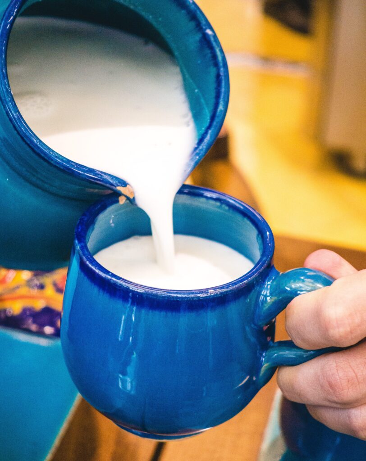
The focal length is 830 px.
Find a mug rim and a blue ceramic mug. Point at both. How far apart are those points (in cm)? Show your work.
Mug rim: at (166, 292), depth ~ 31.8 cm
Blue ceramic mug: at (177, 327), depth ~ 32.3 cm
Gap across the image ~ 1.5 cm
Depth gap = 32.3 - 31.8 = 0.5 cm
Distance = sqrt(gap across the image**2 + depth gap**2) = sqrt(1.5**2 + 0.5**2) = 1.6 cm
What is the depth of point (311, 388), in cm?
34.3
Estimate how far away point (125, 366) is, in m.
0.33
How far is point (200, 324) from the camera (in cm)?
32.4
